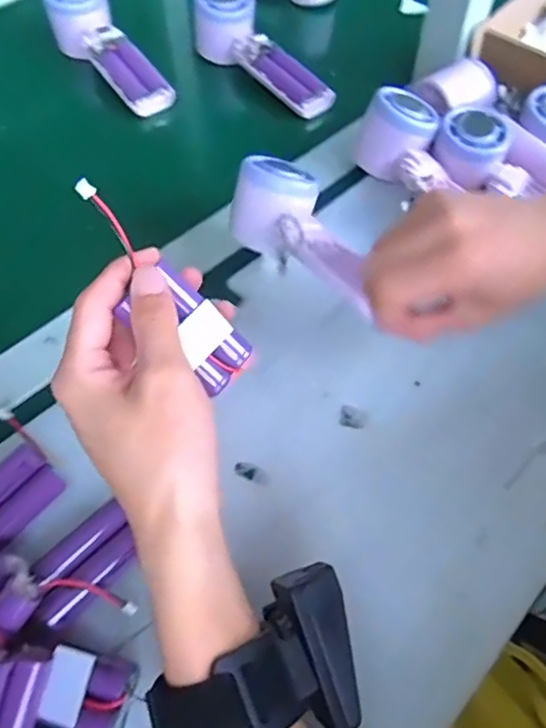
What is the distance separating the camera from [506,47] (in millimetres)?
485

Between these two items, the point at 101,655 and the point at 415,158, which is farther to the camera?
the point at 415,158

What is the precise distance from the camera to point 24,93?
77.5 centimetres

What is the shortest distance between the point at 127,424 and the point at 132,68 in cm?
42.9

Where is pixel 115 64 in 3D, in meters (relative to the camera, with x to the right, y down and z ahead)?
(-0.144, -0.276, 0.550)

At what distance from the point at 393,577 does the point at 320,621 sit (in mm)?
71

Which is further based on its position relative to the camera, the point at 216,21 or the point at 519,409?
the point at 216,21

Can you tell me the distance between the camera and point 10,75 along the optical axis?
2.489 ft

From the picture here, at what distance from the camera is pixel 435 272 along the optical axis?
0.295 meters

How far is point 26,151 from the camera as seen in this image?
809 mm

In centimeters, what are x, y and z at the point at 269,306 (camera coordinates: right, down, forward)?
(-0.1, -4.1, 42.0)

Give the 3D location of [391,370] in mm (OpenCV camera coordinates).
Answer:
(80, 4, 392)

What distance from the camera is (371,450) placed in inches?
14.54

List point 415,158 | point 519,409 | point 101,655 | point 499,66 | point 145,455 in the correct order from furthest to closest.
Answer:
point 499,66, point 415,158, point 519,409, point 101,655, point 145,455

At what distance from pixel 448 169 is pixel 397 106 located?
63 mm

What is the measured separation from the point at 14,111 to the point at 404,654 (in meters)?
0.788

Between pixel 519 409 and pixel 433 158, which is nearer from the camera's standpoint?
pixel 519 409

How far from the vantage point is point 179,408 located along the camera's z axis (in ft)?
0.806

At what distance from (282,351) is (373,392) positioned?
0.225 ft

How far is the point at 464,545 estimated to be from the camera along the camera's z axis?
0.334m

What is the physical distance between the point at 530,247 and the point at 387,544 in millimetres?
186

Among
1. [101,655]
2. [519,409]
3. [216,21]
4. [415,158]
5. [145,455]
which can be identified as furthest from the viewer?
[216,21]

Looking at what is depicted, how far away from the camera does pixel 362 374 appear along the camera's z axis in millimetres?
392
